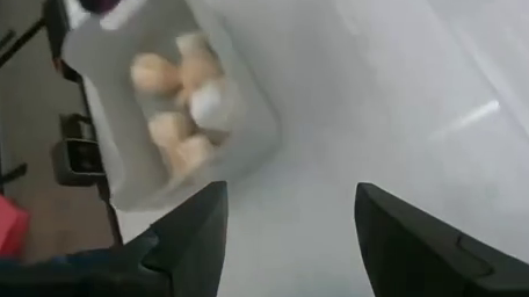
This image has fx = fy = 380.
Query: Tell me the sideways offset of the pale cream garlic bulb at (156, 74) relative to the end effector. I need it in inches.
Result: Should be 4.3in to the left.
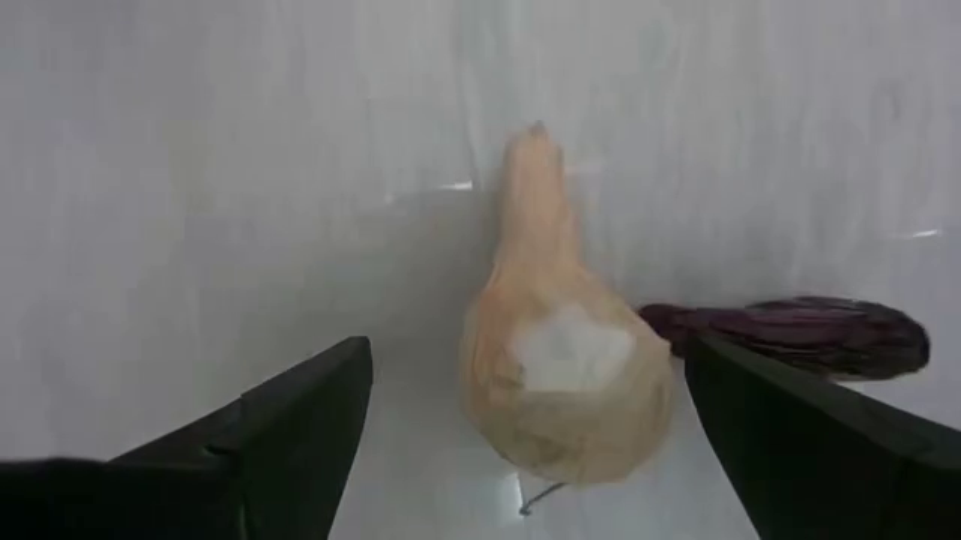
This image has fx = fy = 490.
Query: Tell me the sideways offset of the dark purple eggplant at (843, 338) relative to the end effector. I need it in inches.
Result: Should be 2.8in to the right.
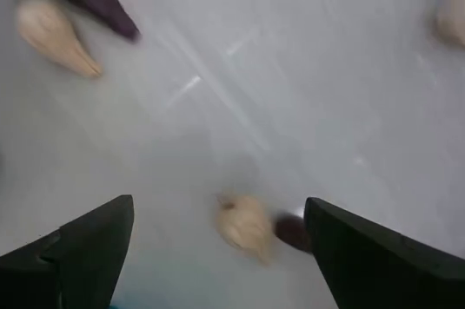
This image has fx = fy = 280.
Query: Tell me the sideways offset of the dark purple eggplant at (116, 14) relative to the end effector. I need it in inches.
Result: Should be 2.8in to the left.
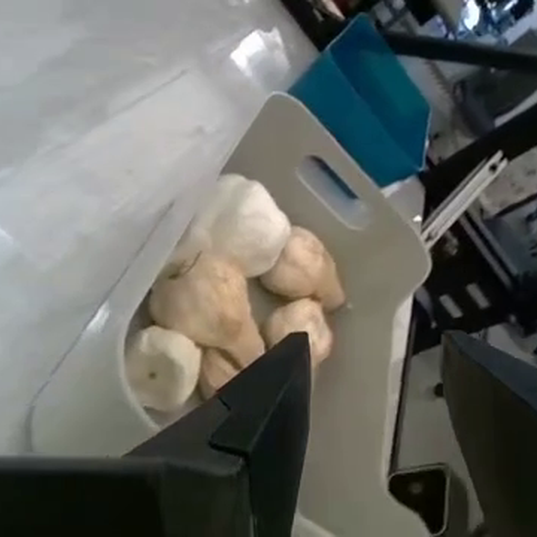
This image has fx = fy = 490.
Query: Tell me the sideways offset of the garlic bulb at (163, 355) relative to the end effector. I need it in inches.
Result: Should be 2.9in to the left.
